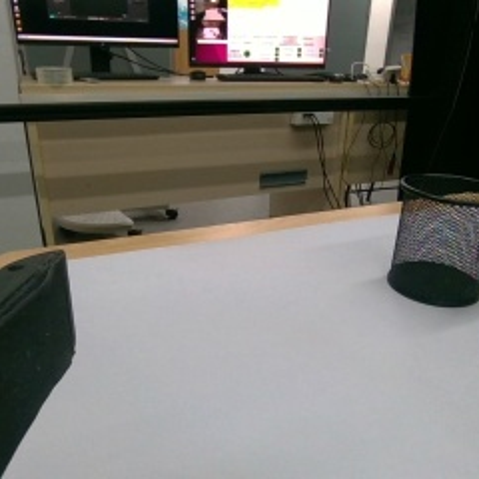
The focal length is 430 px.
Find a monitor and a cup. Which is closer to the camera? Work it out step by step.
Monitor: pixel (252, 34), depth ≈ 179.1 cm
Cup: pixel (454, 204), depth ≈ 34.4 cm
Comparison: 34.4 < 179.1
Answer: cup
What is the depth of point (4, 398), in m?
0.066
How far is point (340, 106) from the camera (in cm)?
135.5
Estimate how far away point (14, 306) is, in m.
0.070
